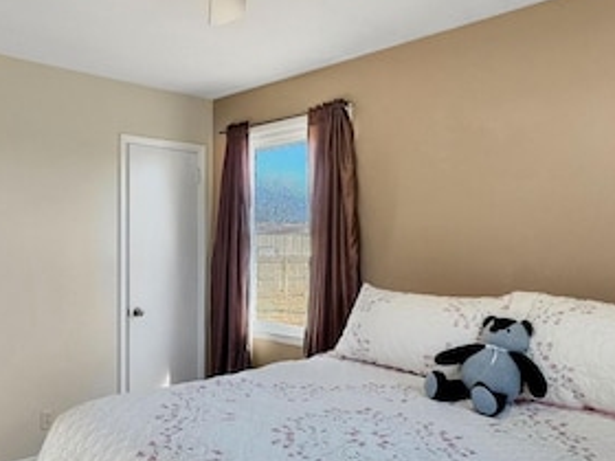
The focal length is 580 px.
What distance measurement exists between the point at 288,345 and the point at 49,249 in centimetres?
165

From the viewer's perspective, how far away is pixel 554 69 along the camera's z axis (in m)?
2.85

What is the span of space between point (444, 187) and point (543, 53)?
0.74m

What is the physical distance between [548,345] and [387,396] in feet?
1.89

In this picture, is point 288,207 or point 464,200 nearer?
point 464,200

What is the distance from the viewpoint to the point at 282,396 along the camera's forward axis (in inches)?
82.7

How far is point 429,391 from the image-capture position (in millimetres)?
2223

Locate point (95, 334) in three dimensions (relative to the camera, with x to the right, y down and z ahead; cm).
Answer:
(-136, 67, 352)

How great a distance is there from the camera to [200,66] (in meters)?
3.48

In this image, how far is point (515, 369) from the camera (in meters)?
2.15

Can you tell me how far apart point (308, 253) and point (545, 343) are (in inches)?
67.2

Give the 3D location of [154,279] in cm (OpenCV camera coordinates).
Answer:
(-107, 34, 389)

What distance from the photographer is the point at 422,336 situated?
8.42ft

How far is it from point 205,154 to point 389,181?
4.94 feet

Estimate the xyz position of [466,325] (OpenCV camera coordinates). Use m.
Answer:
(0.59, 0.38, 2.50)

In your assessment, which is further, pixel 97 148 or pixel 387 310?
pixel 97 148

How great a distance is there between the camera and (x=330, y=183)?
3488mm

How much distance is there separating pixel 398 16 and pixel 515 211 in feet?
3.50

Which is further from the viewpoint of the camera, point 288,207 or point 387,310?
point 288,207

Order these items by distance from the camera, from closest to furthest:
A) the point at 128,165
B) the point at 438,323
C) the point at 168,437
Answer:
1. the point at 168,437
2. the point at 438,323
3. the point at 128,165

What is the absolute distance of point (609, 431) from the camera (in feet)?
6.36

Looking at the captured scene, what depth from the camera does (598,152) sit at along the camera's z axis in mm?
2747

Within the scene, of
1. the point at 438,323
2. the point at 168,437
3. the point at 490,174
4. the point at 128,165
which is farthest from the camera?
the point at 128,165
